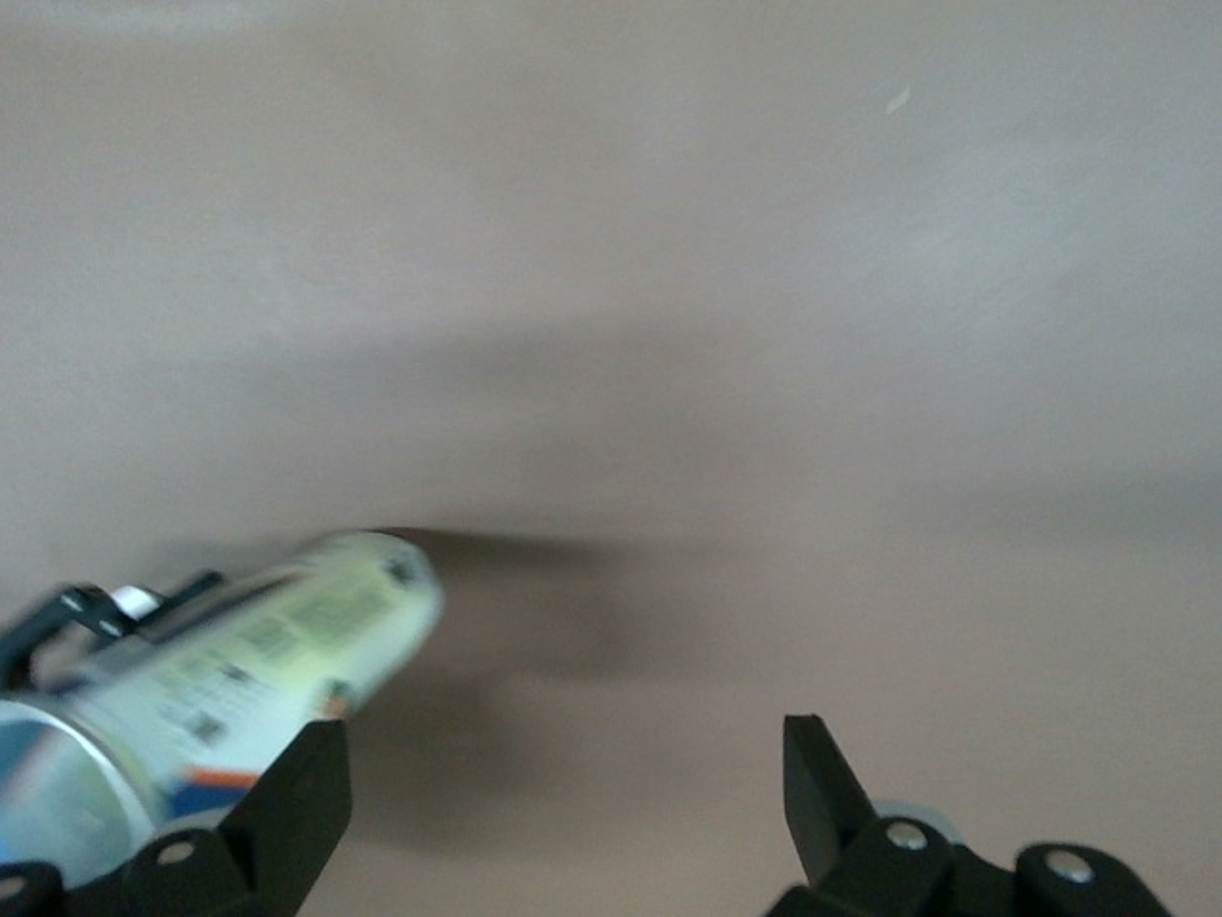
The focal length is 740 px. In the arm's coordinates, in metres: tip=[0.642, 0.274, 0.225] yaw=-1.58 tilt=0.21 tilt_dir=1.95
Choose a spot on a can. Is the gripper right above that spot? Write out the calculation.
Can: pixel (155, 734)
Going straight down, the gripper lands at: (673, 492)
Offset right in the picture ≈ -0.137 m
Offset up in the picture ≈ -0.033 m
Picture right, in the arm's axes = (cos(yaw), sin(yaw)) = (cos(-1.58), sin(-1.58)) = (-0.009, -1.000)
Picture up, in the arm's axes = (-sin(yaw), cos(yaw)) = (1.000, -0.009)
Move = offset right · picture right + offset up · picture up = -0.137 · (-0.009, -1.000) + (-0.033) · (1.000, -0.009) = (-0.032, 0.137) m
Goal = tip + move = (0.642, 0.274) + (-0.032, 0.137) = (0.610, 0.411) m
Length of the move = √((-0.032)² + 0.137²) = 0.141 m
Lined up (within 0.02 m)? 0.141 ≥ 0.02, so no
